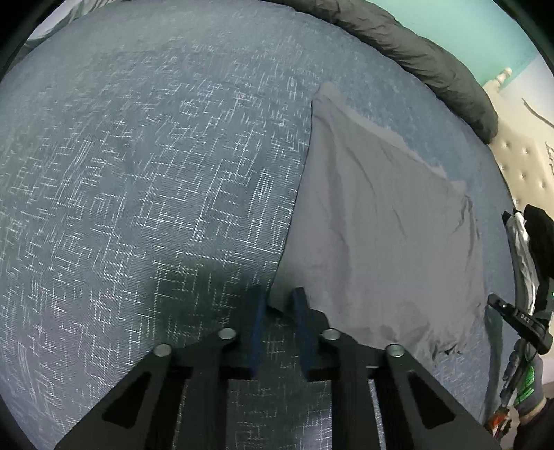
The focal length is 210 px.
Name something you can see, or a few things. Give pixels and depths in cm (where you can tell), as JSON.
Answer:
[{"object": "blue patterned bedspread", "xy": [139, 173], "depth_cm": 10.1}, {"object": "dark rolled duvet", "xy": [433, 59]}]

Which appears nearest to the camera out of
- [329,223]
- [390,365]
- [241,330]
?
[390,365]

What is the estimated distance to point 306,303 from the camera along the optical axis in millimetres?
96

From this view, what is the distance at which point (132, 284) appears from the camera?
0.085 metres

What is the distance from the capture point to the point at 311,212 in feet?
0.430

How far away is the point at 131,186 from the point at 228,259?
0.070 meters

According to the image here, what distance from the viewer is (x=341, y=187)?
0.146m

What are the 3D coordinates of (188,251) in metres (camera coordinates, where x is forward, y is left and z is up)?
(0.100, 0.045, -0.008)

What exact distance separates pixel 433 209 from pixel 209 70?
0.876 feet

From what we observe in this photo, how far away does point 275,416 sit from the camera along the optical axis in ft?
0.291

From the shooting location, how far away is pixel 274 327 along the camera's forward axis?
0.106 metres

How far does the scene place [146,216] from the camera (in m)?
0.097

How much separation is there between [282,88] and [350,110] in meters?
0.076

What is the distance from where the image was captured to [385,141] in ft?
0.636

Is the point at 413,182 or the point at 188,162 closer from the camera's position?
the point at 188,162

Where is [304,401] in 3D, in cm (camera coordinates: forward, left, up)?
(9.8, -1.5, -9.7)

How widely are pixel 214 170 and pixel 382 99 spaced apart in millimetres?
270
